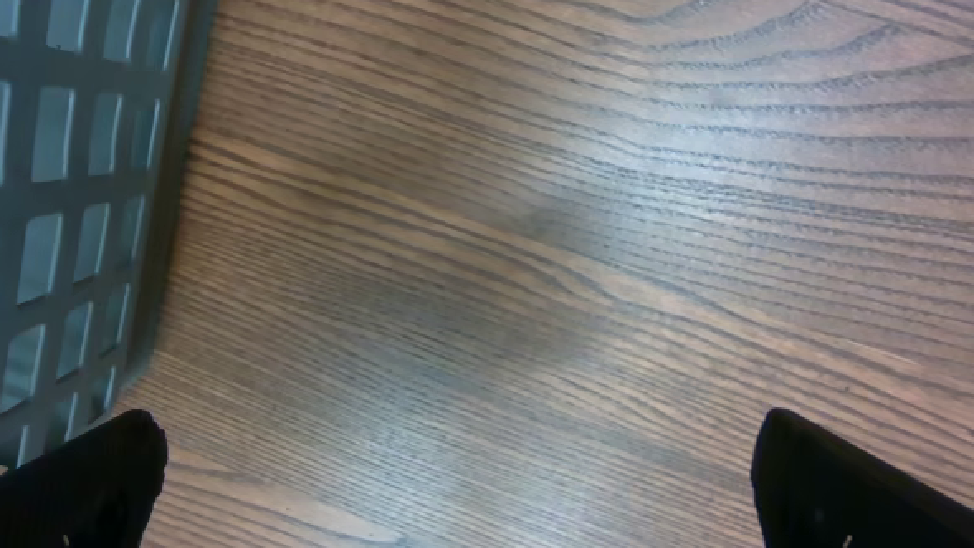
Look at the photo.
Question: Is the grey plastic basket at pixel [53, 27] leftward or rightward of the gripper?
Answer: left

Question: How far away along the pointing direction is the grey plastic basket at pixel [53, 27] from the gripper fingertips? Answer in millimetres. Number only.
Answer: 85

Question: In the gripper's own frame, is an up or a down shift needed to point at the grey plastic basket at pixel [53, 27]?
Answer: up

